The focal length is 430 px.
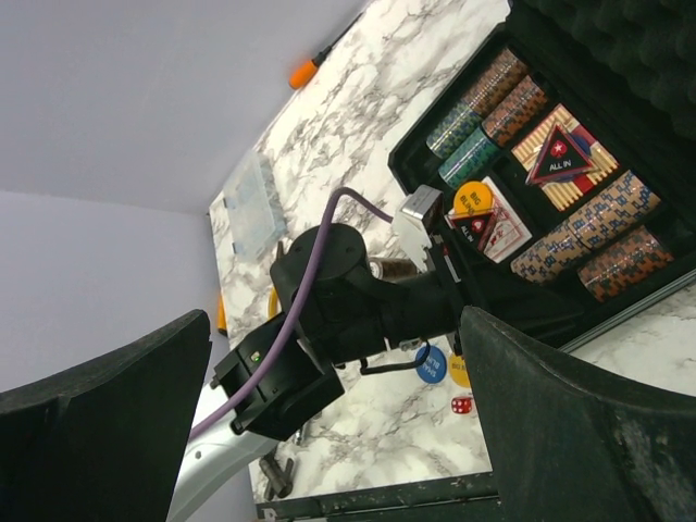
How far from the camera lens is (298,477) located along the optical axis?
0.753 meters

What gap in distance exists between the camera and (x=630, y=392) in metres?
0.074

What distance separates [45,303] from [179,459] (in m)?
0.892

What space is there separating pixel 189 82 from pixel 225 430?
66.4 centimetres

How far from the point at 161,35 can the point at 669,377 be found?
0.801m

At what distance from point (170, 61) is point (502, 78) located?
55.6cm

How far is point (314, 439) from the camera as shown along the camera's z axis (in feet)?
2.380

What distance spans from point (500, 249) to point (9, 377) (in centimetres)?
83.9

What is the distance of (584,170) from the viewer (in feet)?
1.296

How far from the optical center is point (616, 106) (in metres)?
0.357

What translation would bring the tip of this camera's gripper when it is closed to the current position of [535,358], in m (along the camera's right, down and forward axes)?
(0.047, 0.002, -0.054)

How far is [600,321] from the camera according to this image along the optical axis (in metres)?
0.376

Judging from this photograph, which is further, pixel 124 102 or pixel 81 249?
pixel 81 249

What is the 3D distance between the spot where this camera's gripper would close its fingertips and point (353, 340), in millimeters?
198

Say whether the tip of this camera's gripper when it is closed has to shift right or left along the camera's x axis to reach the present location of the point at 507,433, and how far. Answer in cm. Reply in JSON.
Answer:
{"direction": "right", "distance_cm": 4.5}

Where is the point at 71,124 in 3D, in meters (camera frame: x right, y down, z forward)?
(-0.515, -0.257, 0.774)

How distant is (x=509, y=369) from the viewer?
0.340 feet

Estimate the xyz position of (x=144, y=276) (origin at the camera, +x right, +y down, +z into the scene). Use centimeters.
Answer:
(-47.7, 2.9, 97.6)

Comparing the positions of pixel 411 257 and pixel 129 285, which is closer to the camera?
pixel 411 257

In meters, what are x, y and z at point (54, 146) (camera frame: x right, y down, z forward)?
(-0.570, -0.227, 0.810)

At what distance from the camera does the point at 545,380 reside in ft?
0.277

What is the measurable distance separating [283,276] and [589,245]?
0.279 meters

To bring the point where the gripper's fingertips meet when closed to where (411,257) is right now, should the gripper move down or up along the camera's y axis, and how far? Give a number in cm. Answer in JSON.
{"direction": "up", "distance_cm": 2.6}

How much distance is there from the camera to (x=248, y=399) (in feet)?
1.050

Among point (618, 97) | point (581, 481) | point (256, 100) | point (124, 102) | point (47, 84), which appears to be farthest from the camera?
point (256, 100)

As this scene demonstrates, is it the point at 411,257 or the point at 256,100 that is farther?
the point at 256,100

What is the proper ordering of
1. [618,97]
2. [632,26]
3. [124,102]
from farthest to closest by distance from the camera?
[124,102] → [618,97] → [632,26]
